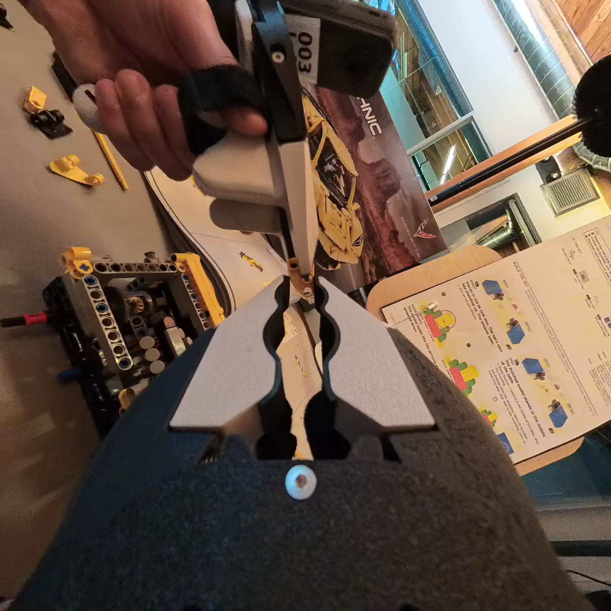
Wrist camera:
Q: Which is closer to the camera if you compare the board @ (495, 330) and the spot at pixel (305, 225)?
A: The spot at pixel (305, 225).
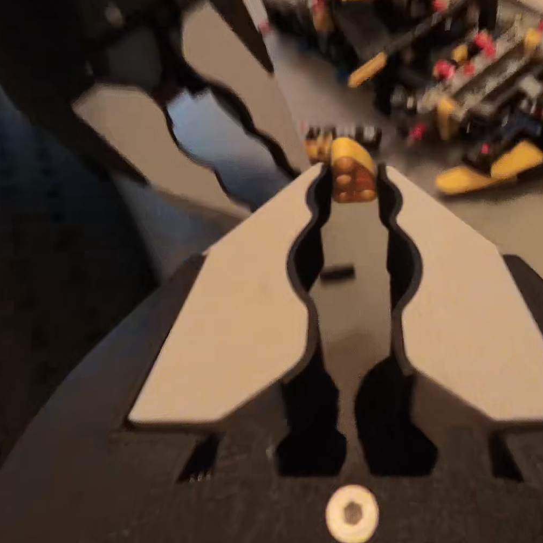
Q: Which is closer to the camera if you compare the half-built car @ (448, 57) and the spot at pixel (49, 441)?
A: The spot at pixel (49, 441).
